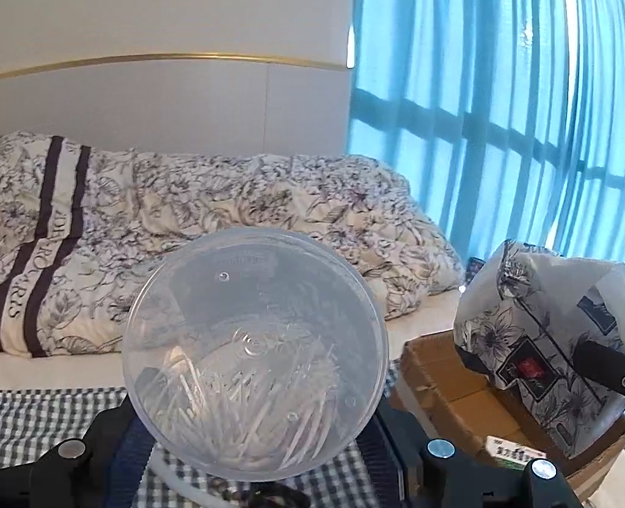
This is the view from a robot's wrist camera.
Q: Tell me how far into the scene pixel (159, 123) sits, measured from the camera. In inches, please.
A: 47.5 inches
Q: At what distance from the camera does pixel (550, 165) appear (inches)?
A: 77.8 inches
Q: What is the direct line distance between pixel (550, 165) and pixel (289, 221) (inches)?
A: 77.2 inches
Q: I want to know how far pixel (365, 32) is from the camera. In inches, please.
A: 54.7 inches
